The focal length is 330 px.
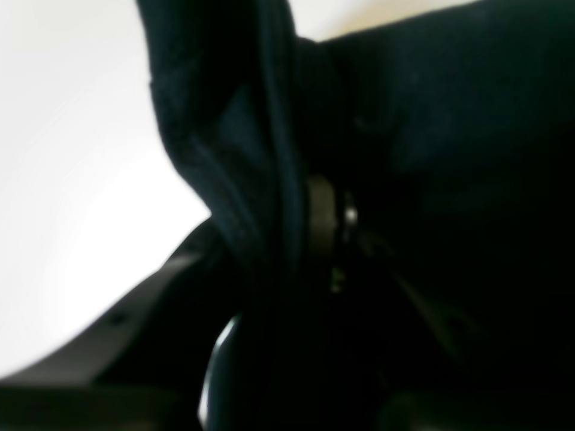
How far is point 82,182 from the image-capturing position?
15.5cm

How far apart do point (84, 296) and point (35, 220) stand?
4.7cm

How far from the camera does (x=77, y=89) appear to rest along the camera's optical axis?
0.155m

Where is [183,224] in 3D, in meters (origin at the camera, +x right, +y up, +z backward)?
(-0.046, -0.004, -0.145)

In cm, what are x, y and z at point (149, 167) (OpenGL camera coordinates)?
(-6.3, 2.2, -14.8)

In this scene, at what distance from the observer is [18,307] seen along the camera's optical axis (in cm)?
16.2

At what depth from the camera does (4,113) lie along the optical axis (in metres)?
0.163

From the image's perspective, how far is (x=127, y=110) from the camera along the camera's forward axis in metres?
0.151

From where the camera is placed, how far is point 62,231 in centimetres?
15.8

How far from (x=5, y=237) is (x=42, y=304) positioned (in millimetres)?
40

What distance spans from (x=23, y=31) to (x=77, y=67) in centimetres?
3.9

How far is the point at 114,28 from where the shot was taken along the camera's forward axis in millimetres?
149

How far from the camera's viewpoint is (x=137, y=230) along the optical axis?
149 millimetres

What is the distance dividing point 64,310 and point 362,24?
0.186 meters

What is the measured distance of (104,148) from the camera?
0.153m

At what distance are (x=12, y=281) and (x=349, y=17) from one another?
202 mm

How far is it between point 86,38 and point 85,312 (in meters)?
0.130

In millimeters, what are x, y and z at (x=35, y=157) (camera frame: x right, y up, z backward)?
(-125, 29, -160)
